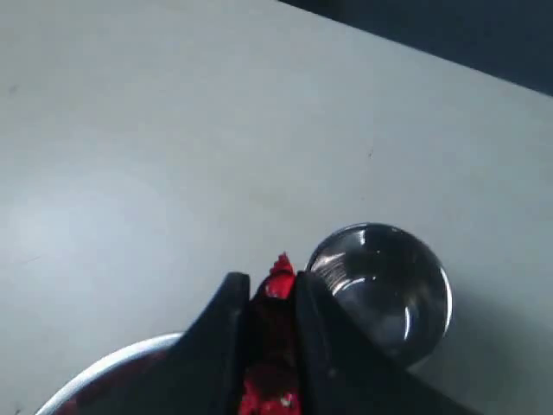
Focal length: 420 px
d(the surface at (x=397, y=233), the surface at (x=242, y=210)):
5.1in.
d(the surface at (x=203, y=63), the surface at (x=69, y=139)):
5.2in.
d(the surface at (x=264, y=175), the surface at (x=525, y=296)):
7.2in.
